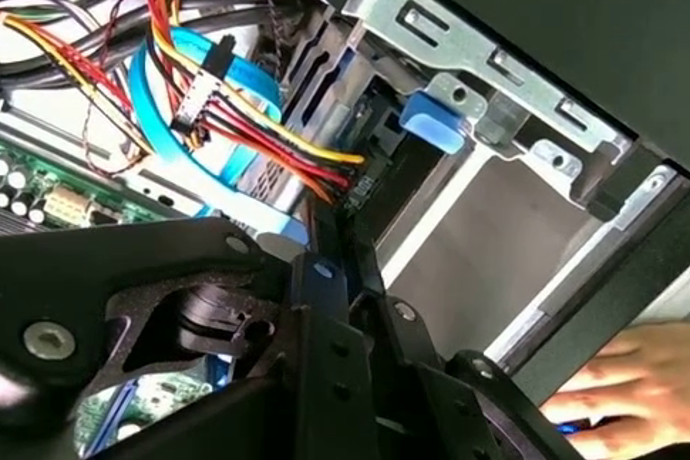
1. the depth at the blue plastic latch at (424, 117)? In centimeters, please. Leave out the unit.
14.1
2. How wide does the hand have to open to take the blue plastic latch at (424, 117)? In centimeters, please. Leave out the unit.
1.1
